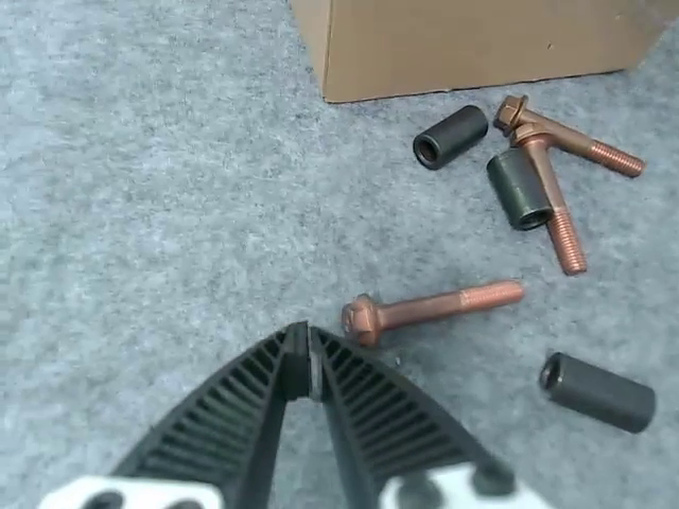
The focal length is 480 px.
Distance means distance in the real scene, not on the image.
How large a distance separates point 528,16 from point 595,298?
0.133 metres

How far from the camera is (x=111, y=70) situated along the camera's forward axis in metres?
0.240

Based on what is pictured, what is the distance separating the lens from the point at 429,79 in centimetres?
24.6

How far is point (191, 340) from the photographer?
0.178 m

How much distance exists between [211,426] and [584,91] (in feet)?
0.887

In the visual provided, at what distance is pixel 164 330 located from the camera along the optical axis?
0.179 meters

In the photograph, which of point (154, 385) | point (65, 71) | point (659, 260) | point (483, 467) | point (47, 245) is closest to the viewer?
point (483, 467)

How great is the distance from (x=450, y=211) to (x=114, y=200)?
0.482 ft

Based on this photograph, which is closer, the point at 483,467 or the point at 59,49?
the point at 483,467

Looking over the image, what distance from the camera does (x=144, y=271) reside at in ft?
0.620

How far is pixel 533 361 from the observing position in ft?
0.614

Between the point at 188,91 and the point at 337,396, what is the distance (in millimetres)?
193

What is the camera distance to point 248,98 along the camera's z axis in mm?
241

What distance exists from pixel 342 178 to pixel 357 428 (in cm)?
14.9

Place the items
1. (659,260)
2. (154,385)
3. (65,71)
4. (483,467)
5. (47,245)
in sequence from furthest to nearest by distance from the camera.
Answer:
(65,71) > (659,260) > (47,245) > (154,385) > (483,467)

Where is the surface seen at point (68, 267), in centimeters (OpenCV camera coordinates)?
(-10.5, 0.5, 18.7)

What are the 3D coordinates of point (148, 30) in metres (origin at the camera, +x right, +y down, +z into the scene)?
(-0.102, -0.120, 0.258)

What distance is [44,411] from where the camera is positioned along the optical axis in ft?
0.528

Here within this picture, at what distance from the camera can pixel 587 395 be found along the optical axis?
16.8cm

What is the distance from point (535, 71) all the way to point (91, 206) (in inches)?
9.09

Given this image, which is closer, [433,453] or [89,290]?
[433,453]

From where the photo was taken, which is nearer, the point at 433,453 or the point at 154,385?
the point at 433,453

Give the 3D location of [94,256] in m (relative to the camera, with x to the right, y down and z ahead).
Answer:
(-0.096, 0.001, 0.190)
